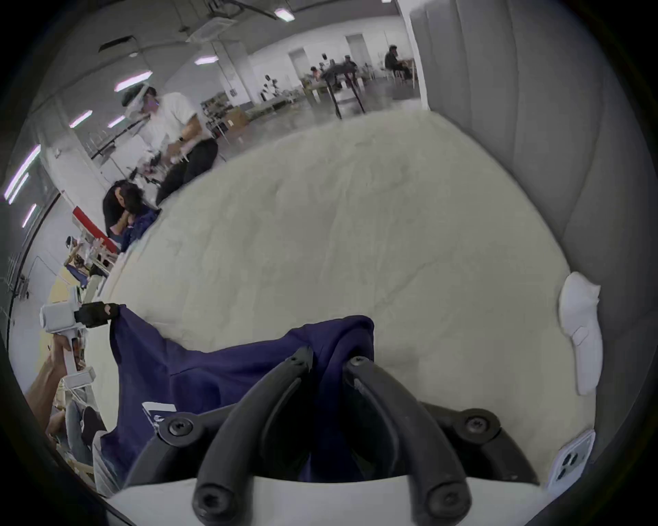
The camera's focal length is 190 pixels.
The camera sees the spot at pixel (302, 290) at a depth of 23.7 cm.
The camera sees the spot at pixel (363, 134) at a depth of 46.1 cm.
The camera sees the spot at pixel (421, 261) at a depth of 21.2 cm.
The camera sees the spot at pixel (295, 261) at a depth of 26.8 cm.
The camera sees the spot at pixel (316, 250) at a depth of 26.7 cm.
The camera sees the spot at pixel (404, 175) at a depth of 30.8 cm.
